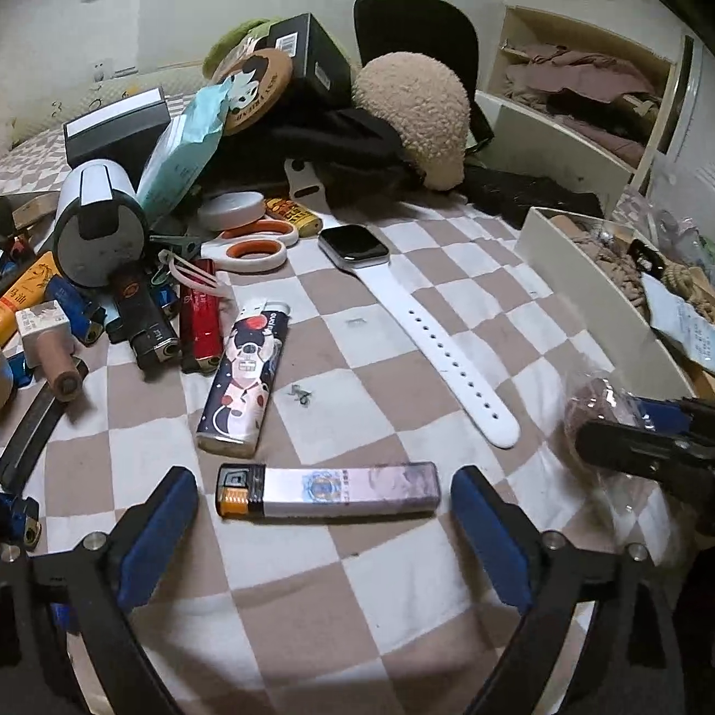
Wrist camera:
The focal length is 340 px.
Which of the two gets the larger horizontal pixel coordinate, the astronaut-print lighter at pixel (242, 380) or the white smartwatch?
The white smartwatch.
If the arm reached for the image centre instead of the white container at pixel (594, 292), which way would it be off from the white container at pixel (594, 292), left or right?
Left.
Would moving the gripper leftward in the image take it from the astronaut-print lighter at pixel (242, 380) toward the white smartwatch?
No.
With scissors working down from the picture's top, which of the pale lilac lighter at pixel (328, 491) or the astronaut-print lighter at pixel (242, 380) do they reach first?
The astronaut-print lighter.
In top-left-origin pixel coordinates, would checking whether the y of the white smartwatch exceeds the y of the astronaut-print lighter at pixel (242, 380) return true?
No.
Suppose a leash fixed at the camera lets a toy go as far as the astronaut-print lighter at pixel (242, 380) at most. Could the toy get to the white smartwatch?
No.
